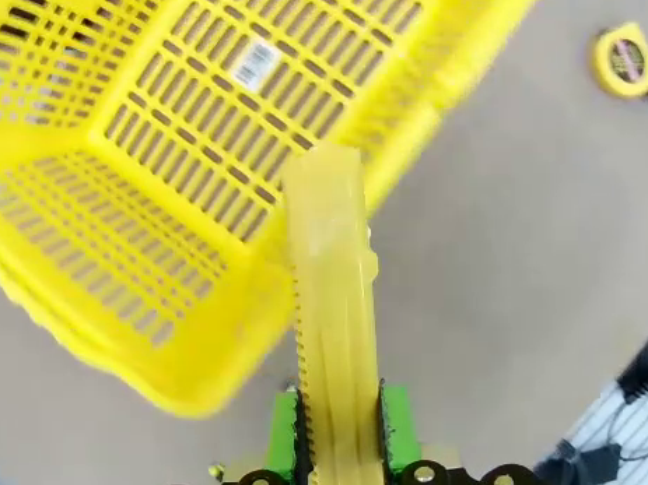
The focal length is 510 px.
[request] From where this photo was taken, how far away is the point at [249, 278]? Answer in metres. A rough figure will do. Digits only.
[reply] 0.37
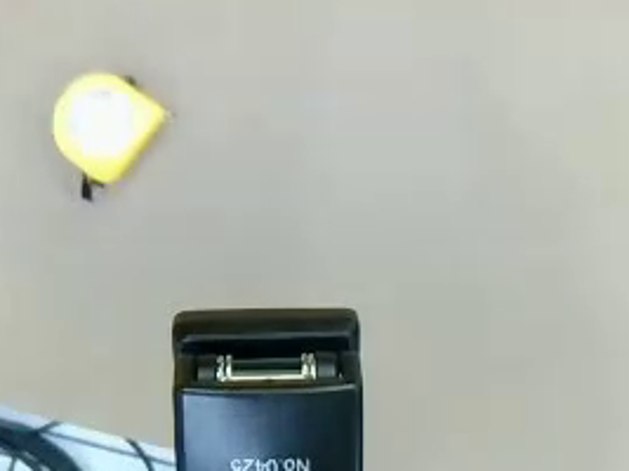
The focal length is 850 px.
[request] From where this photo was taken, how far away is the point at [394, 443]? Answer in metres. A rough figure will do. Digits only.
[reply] 0.56
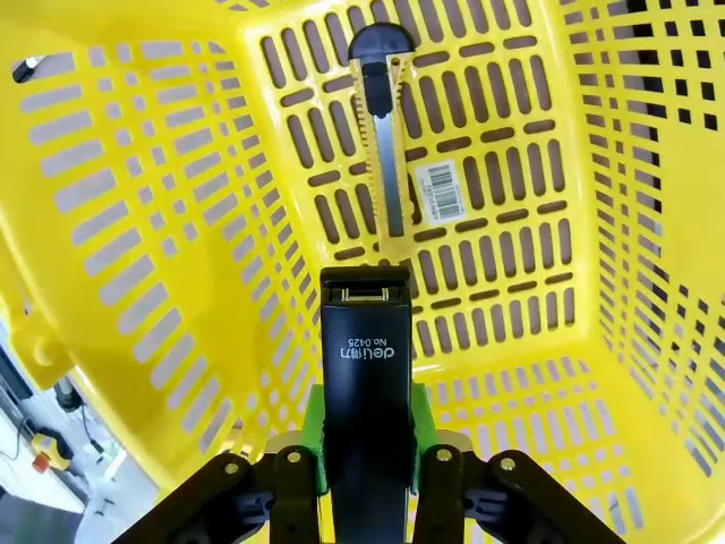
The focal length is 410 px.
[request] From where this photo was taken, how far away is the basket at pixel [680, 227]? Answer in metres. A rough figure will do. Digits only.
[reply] 0.15
